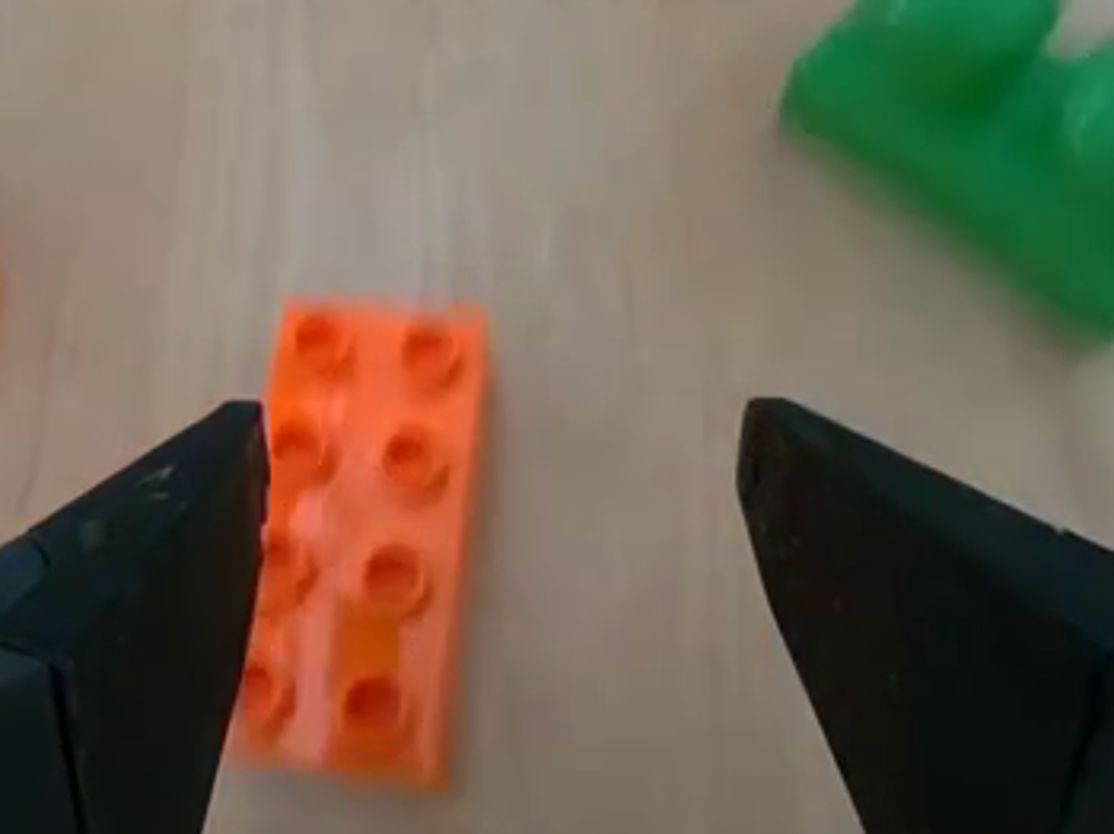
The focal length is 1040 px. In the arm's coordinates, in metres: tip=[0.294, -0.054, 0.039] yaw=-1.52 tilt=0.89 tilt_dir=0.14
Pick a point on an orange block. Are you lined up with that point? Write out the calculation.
Orange block: at (373, 536)
Going straight down, the gripper lands at: (512, 587)
Gap right in the picture: about -0.018 m
Gap up in the picture: about 0.003 m
Picture right, in the arm's axes = (cos(yaw), sin(yaw)) = (cos(-1.52), sin(-1.52)) = (0.051, -0.999)
Picture up, in the arm's axes = (-sin(yaw), cos(yaw)) = (0.999, 0.051)
Move = gap right * picture right + gap up * picture up = -0.018 * (0.051, -0.999) + 0.003 * (0.999, 0.051) = (0.002, 0.018) m
New position = tip + move = (0.294, -0.054) + (0.002, 0.018) = (0.296, -0.036) m
Distance to move = sqrt(0.002^2 + 0.018^2) = 0.018 m
Lined up (within 0.02 m)? 0.018 < 0.02, so yes
